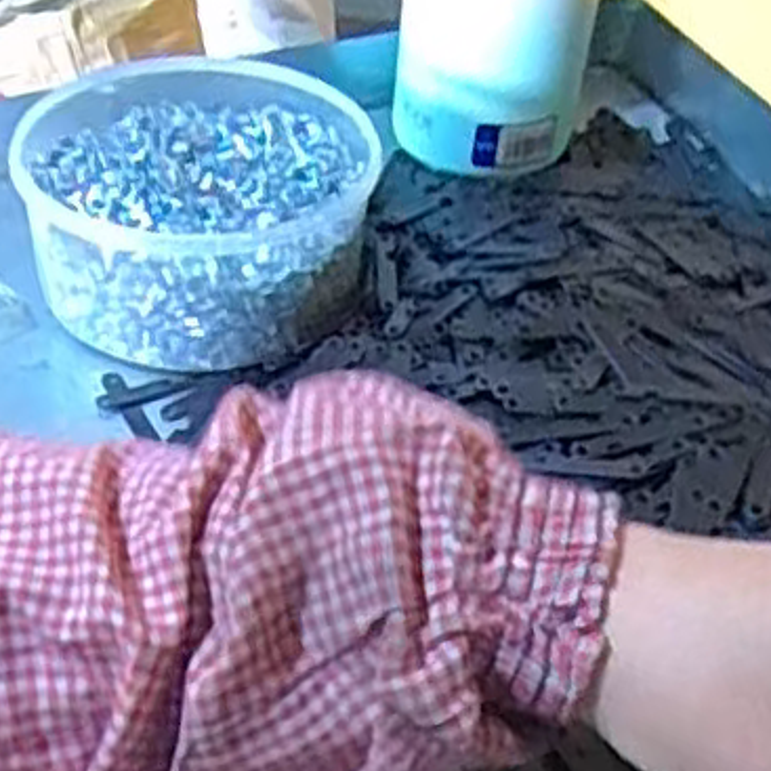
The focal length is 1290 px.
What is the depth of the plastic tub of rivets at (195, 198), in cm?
56.3
